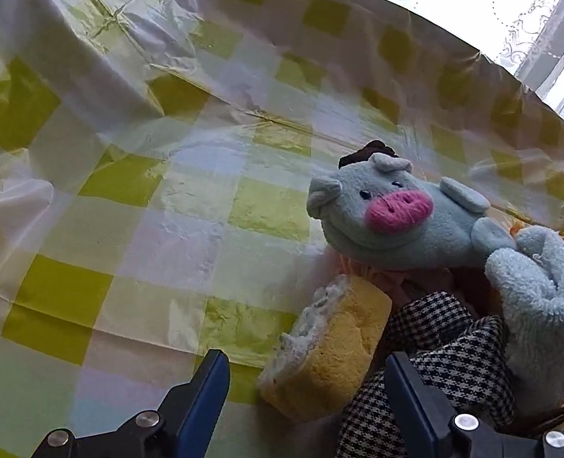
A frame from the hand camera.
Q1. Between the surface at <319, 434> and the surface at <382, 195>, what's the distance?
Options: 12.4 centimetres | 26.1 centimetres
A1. 12.4 centimetres

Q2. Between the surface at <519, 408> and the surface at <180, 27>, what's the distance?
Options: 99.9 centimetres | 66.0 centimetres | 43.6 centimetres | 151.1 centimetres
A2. 43.6 centimetres

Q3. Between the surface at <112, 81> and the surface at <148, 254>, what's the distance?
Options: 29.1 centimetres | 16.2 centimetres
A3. 16.2 centimetres

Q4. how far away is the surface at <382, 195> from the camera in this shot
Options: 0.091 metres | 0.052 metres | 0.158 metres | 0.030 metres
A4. 0.158 metres

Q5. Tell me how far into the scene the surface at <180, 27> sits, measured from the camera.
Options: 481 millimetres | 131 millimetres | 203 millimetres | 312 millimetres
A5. 312 millimetres

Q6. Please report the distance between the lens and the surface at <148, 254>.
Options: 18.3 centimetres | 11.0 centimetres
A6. 18.3 centimetres

